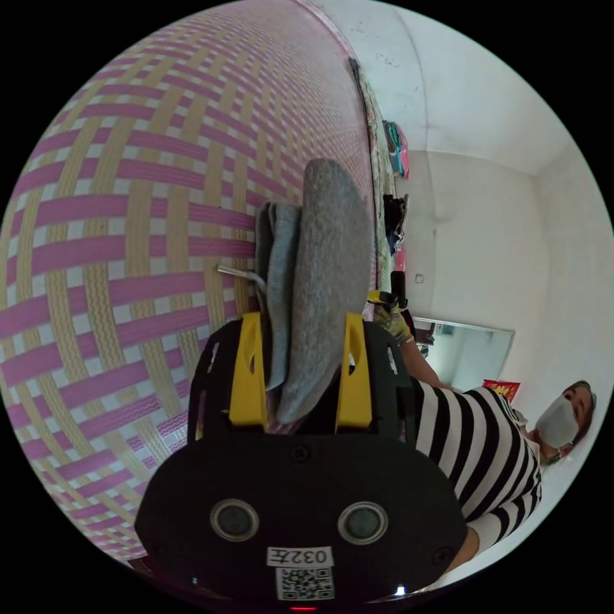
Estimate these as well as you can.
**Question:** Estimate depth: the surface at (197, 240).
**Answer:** approx. 12.1 centimeters

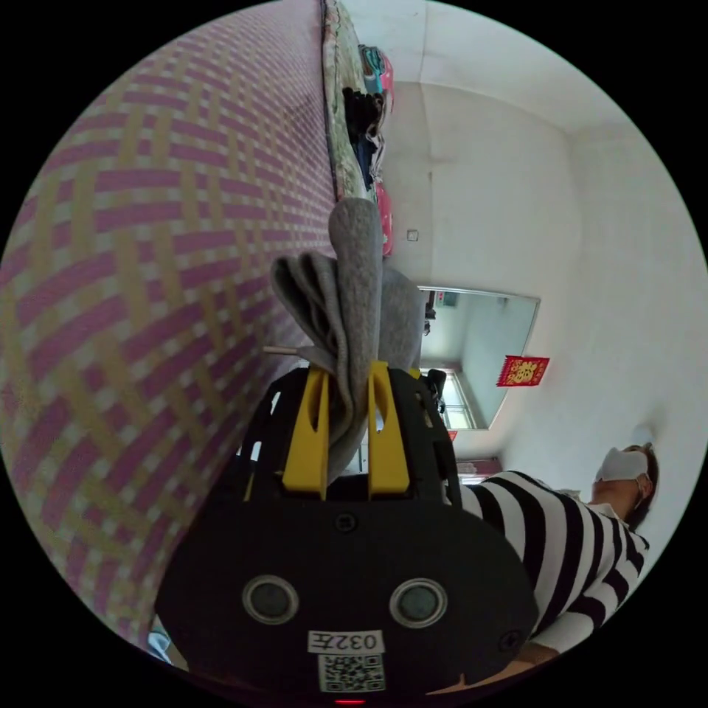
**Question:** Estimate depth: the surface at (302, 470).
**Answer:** approx. 6.4 centimeters

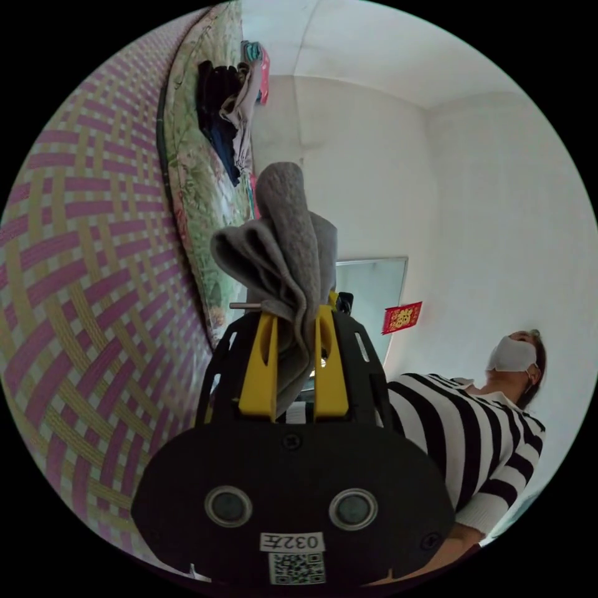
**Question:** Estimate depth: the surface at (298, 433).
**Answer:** approx. 4.8 centimeters

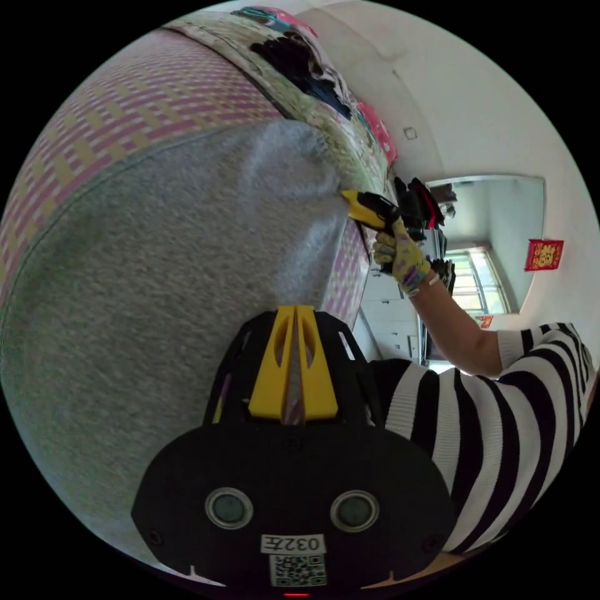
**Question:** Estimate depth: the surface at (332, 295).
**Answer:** approx. 29.5 centimeters

